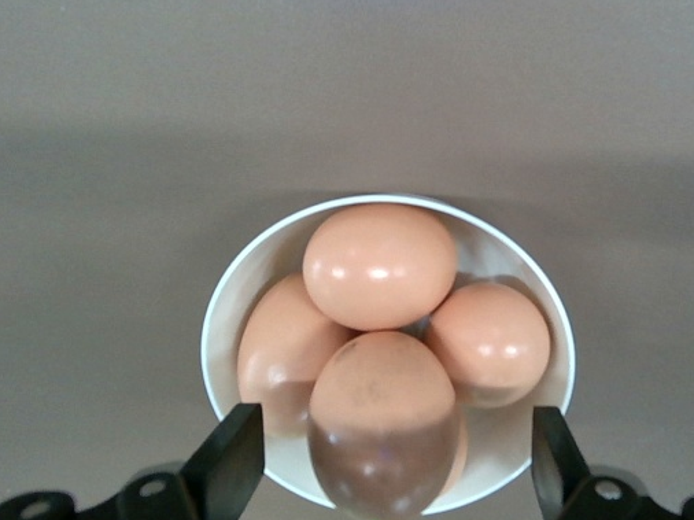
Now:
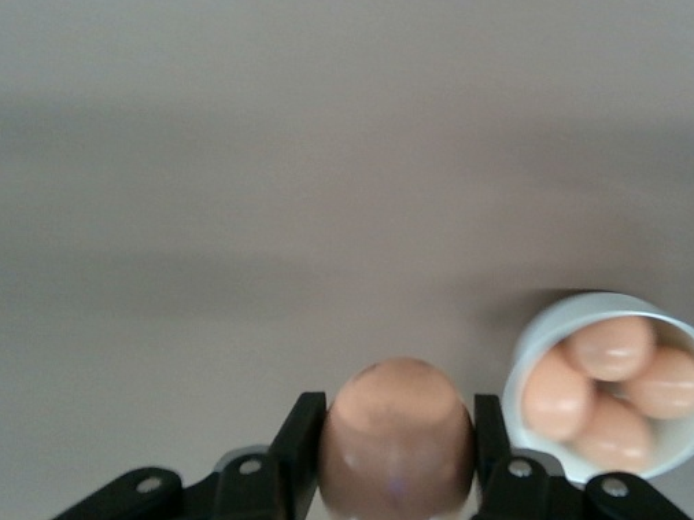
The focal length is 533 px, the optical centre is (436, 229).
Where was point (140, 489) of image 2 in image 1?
on the gripper
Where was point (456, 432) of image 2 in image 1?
moved
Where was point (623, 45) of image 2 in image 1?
out of view
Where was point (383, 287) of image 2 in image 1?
[46, 180]
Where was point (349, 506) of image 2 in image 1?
moved
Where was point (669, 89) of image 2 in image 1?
out of view
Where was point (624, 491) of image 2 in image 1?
on the gripper
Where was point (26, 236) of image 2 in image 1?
out of view
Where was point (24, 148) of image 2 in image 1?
out of view
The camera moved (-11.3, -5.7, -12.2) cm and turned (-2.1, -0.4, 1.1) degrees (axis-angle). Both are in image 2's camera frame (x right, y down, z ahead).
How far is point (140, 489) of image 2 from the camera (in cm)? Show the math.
Same point in image 1: it moves with the camera, so can't triangulate
Depth ≈ 10.6 cm
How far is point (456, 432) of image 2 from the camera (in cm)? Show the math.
Same point in image 1: it moved, so can't triangulate
Depth ≈ 14.9 cm
